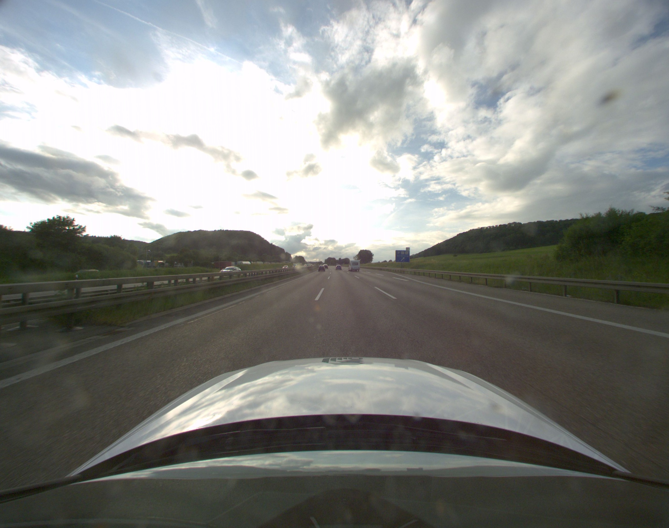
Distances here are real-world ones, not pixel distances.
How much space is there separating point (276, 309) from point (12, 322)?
18.9 ft

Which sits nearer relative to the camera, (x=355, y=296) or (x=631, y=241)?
(x=355, y=296)

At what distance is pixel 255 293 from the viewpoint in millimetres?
14527

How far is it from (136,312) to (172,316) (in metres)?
0.95

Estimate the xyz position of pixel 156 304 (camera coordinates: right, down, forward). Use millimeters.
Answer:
(-6158, 1394, 8443)

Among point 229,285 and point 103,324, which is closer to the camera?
point 103,324

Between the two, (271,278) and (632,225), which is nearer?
(632,225)

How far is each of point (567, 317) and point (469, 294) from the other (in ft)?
17.1

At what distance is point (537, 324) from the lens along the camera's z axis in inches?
234

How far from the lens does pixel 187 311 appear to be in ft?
29.1

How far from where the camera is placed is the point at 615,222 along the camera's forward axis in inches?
594

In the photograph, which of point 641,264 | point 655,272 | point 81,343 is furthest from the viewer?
point 641,264

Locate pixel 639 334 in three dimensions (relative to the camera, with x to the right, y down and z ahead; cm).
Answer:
(597, 141, 497)

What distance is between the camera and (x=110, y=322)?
6.74 metres

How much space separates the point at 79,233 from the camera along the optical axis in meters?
42.7

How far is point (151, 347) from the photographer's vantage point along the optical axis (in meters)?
4.84

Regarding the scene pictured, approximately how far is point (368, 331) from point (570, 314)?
229 inches

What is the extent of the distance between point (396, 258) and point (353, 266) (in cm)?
908

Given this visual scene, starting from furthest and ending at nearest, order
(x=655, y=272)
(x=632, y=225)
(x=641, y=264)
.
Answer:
(x=632, y=225)
(x=641, y=264)
(x=655, y=272)

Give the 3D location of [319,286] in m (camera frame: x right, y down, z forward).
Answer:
(-1.46, 1.76, 18.91)

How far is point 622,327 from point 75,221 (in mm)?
63801

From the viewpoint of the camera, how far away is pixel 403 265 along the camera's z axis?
63.2 metres

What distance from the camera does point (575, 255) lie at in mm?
16866
